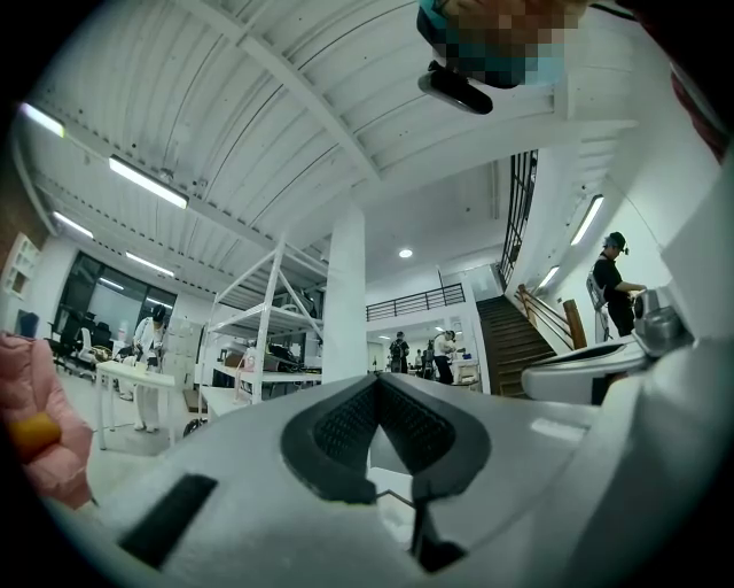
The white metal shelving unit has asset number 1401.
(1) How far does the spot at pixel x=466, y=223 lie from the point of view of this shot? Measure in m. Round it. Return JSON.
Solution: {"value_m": 5.7}
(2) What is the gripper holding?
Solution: The gripper doesn't appear to be holding anything.
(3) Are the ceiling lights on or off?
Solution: The ceiling lights are on.
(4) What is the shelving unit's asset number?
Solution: 1401
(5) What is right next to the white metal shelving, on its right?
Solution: A white column stands just to the right of the shelving.
